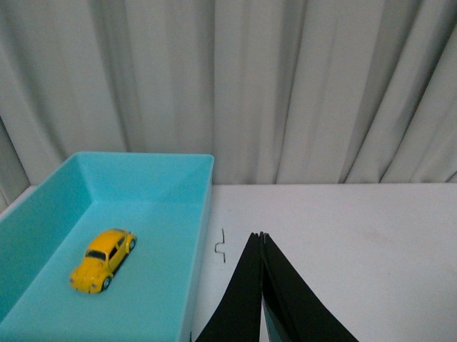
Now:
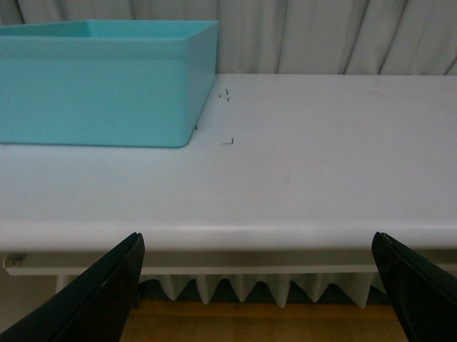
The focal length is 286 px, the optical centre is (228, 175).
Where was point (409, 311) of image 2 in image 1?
on the gripper
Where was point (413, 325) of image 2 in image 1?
on the gripper
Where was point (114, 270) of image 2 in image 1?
on the gripper
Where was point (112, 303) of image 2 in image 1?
on the gripper
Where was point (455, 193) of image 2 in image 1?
out of view
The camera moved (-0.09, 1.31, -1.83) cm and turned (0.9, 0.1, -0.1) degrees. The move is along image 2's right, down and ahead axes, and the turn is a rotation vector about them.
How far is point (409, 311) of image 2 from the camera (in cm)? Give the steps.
In image 1: it moves with the camera, so can't triangulate
Estimated depth ≈ 8.2 cm
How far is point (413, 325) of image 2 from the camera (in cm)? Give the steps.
In image 1: it moves with the camera, so can't triangulate
Estimated depth ≈ 8.1 cm
